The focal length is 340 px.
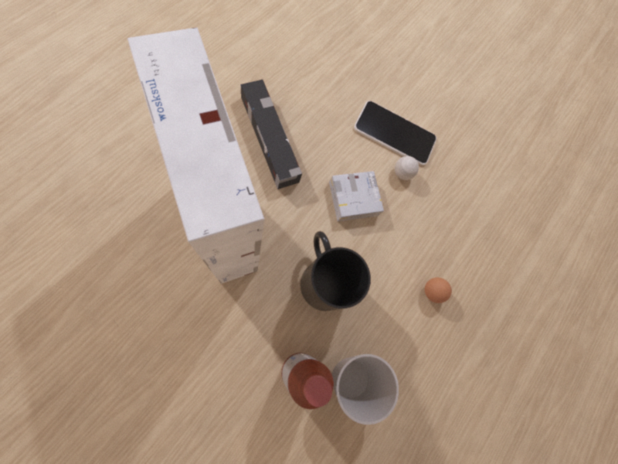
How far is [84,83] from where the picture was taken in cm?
57.8

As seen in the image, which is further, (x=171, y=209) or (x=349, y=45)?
(x=349, y=45)

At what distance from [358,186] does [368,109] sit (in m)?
0.17

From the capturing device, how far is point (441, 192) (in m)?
0.64

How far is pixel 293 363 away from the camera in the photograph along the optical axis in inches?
17.64

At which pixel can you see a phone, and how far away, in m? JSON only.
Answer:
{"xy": [395, 132], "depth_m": 0.647}

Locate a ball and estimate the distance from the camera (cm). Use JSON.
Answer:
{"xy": [406, 168], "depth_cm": 59.6}

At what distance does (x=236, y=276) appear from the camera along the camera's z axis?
1.695ft

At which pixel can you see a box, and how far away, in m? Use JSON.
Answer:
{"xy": [355, 196], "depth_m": 0.576}

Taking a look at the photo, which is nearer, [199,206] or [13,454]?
[199,206]

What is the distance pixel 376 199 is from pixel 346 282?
0.15 m

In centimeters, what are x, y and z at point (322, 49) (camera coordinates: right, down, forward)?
(2.7, -36.8, 68.0)

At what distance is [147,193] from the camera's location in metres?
0.55

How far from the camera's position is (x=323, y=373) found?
15.83 inches

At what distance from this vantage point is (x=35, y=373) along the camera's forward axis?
1.512 ft

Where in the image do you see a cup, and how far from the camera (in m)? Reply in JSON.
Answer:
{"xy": [365, 388], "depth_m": 0.523}

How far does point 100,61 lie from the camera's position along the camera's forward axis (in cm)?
59.4

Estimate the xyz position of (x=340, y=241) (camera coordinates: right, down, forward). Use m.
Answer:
(0.054, 0.017, 0.582)

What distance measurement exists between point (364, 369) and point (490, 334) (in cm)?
23.7

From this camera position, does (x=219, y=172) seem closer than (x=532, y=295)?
Yes

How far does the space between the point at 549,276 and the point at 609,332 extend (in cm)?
14.6
